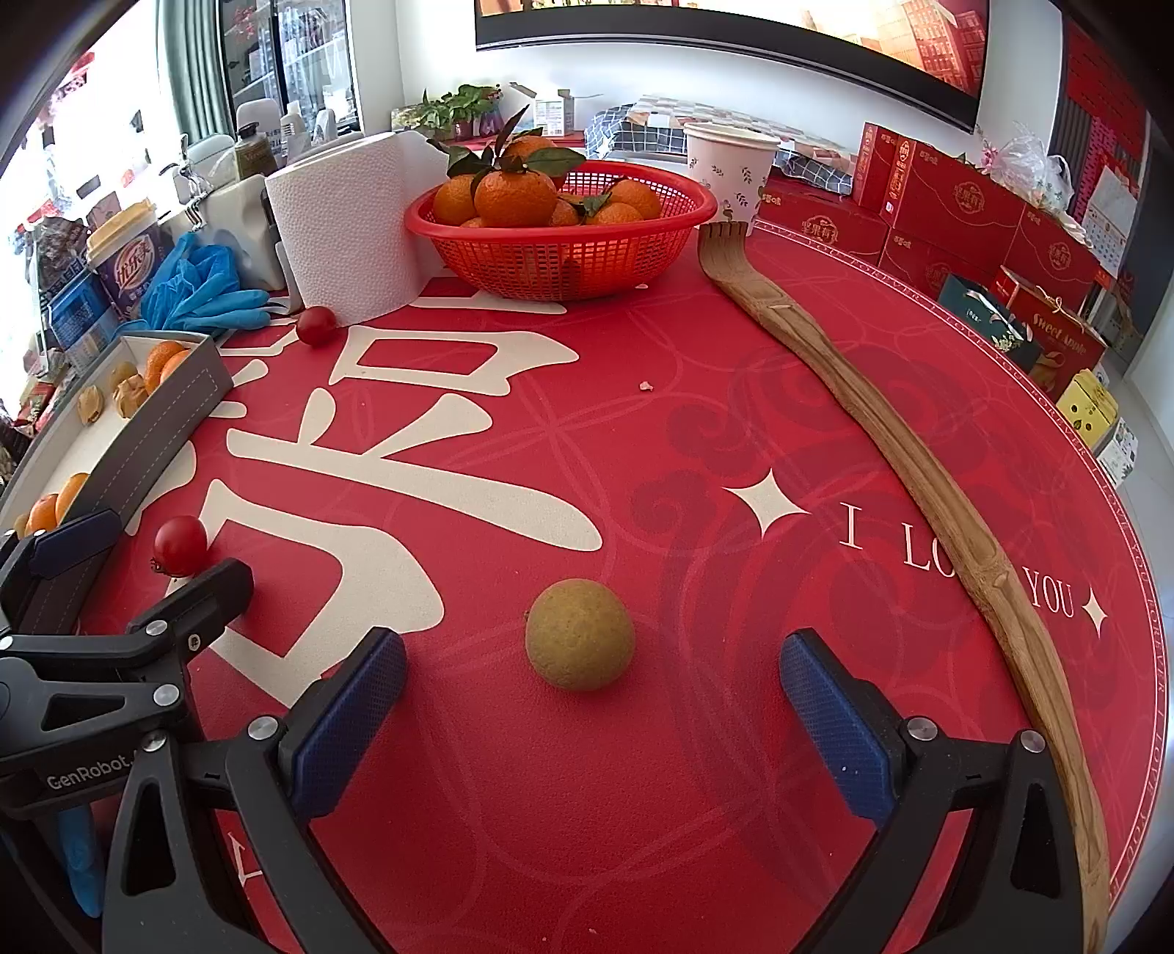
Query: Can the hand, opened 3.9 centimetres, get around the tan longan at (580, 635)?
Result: Yes.
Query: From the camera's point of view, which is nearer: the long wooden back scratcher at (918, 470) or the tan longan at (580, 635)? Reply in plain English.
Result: The tan longan is closest.
